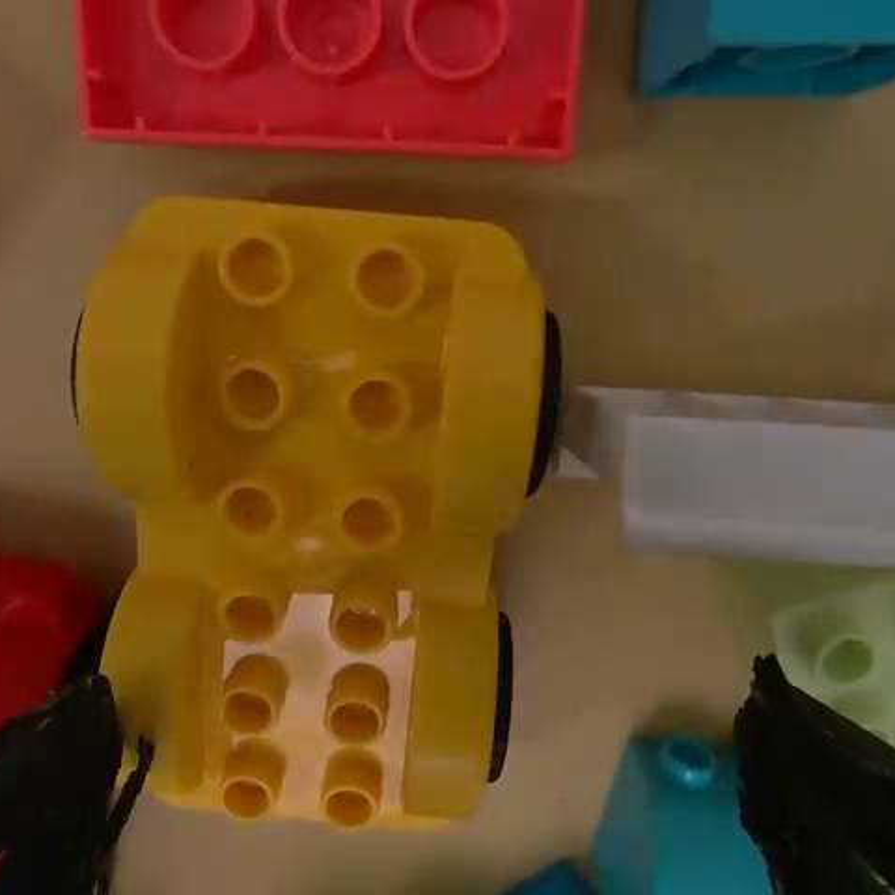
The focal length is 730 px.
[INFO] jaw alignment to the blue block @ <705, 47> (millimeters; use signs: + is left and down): -31, -78
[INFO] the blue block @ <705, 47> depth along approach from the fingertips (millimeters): 20
